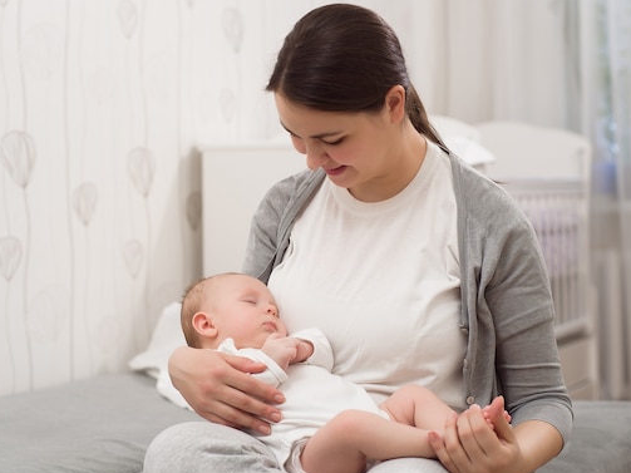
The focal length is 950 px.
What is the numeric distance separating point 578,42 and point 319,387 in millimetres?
2521

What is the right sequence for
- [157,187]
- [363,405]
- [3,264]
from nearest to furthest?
[363,405]
[3,264]
[157,187]

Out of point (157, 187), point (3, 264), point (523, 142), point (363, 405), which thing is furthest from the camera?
point (523, 142)

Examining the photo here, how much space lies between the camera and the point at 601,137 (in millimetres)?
3349

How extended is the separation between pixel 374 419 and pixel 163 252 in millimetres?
1663

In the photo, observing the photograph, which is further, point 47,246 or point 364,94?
point 47,246

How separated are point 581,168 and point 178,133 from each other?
4.68ft

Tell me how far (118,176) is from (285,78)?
1.39 m

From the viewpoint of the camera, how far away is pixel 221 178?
8.96 ft

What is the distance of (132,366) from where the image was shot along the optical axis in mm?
2533

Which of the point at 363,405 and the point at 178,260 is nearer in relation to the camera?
the point at 363,405

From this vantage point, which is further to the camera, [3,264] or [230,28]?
[230,28]

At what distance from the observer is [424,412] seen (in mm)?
1212

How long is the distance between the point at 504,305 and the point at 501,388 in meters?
0.14

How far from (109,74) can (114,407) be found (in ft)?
2.97

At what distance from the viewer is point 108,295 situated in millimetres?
2567

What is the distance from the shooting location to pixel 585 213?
128 inches

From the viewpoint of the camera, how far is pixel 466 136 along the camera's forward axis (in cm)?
308

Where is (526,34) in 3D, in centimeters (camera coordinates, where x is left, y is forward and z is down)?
(-79, 352, -75)

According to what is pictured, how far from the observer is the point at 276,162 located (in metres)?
2.64

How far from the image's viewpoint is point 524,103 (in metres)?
3.55

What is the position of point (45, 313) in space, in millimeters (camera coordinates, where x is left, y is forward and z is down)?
(679, 2388, 193)

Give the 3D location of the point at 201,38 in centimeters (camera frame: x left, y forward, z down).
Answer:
(34, 281, -59)
